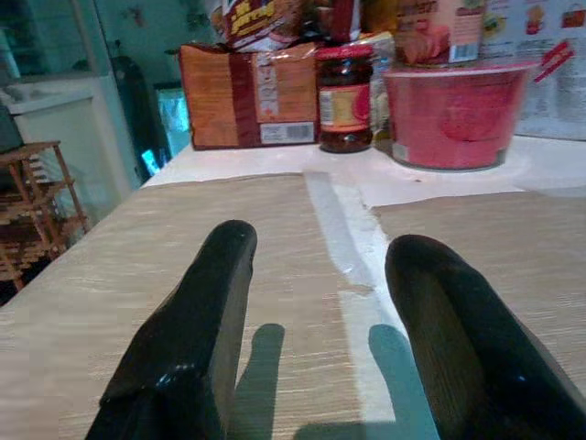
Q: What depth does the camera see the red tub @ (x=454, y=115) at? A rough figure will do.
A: 12 inches
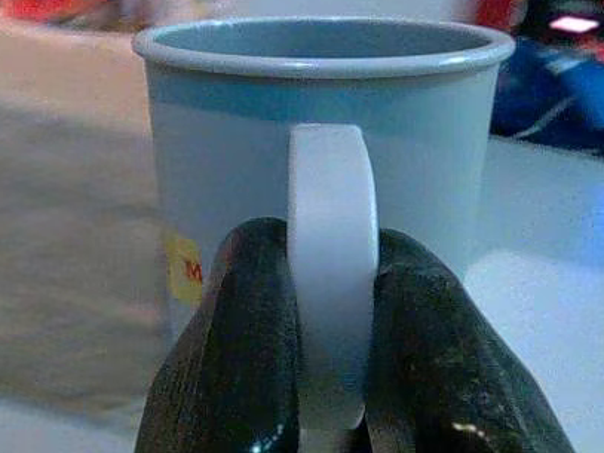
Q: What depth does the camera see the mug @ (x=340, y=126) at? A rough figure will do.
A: 4 inches
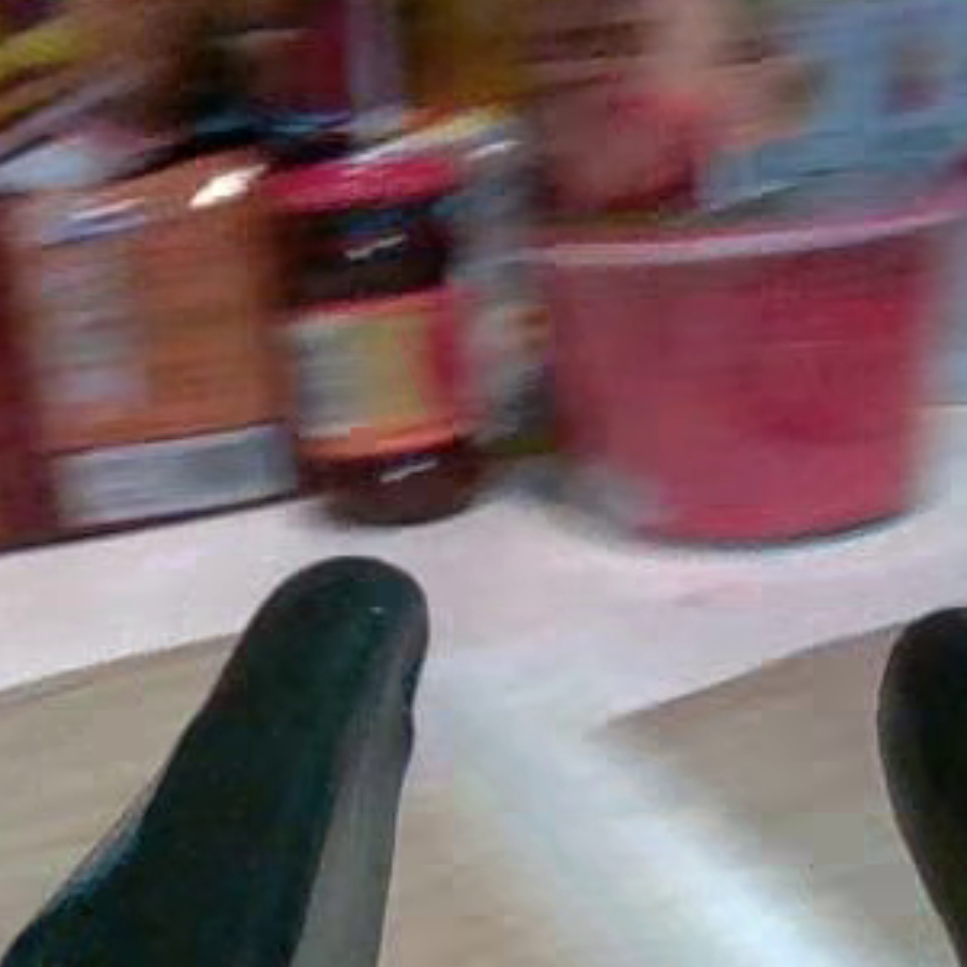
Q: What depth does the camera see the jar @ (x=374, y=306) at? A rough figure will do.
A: 15 inches
